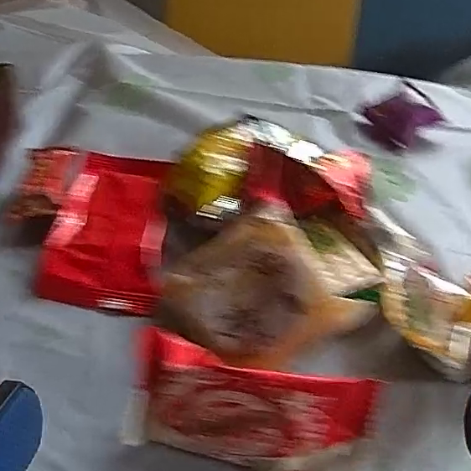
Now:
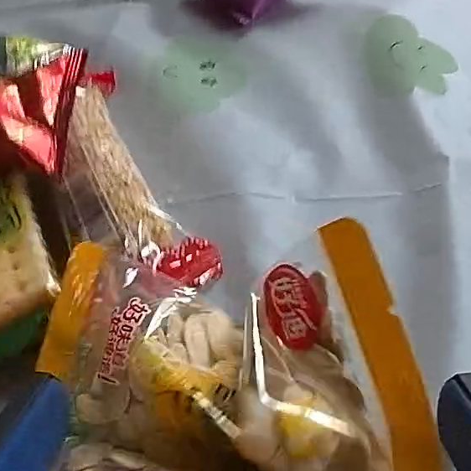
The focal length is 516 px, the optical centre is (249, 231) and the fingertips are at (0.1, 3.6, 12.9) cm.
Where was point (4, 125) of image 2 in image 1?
[334, 185]
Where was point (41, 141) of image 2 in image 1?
[350, 198]
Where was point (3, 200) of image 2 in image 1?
[316, 227]
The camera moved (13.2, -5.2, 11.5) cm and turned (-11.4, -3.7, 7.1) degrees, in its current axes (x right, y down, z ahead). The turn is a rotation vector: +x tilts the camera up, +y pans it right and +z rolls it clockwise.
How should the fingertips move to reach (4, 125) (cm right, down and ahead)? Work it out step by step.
Same point in image 1: (334, 185)
Lens distortion: noticeable, but triangulation still works here
With the camera's turn undone = (334, 185) rotated by (11.4, 3.7, -7.1) degrees = (360, 64)
Parallax in x = 360 - 4 = 356 px
Pixels from centre = 360 - 249 = 111 px
Depth = (focal length * move right - pixels from centre * move ahead) / parallax = (516 * 13.2 - 111 * 11.5) / 356 = (6811.2 - 1276.5) / 356 = 5534.7 / 356 = 15.5 cm
Right of the camera: about -8.1 cm
Down from the camera: about -3.5 cm
Offset = (right, down, depth) - fingertips = (-8.1, -3.5, 15.5) - (0.1, 3.6, 12.9) = (-8.2, -7.1, 2.6) cm
Would the fingertips close on that exact spot? no
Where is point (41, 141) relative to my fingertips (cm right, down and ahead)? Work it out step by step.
Same point in image 1: (350, 198)
Lens distortion: noticeable, but triangulation still works here
With the camera's turn undone = (350, 198) rotated by (11.4, 3.7, -7.1) degrees = (378, 76)
Parallax in x = 378 - 41 = 337 px
Pixels from centre = 378 - 249 = 129 px
Depth = (focal length * move right - pixels from centre * move ahead) / parallax = (516 * 13.2 - 129 * 11.5) / 337 = (6811.2 - 1483.5) / 337 = 5327.7 / 337 = 15.8 cm
Right of the camera: about -6.8 cm
Down from the camera: about -3.0 cm
Offset = (right, down, depth) - fingertips = (-6.8, -3.0, 15.8) - (0.1, 3.6, 12.9) = (-6.9, -6.6, 2.9) cm
Would the fingertips close on that exact spot? no
